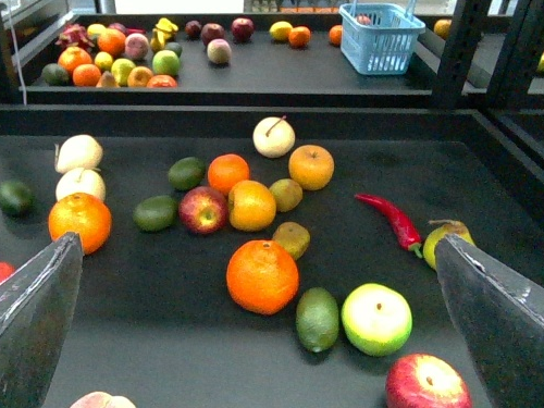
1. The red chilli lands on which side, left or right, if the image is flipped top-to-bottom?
right
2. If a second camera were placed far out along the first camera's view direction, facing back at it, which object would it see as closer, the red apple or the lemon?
the lemon
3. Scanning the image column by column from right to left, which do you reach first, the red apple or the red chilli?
the red chilli
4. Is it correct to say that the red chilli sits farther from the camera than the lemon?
no
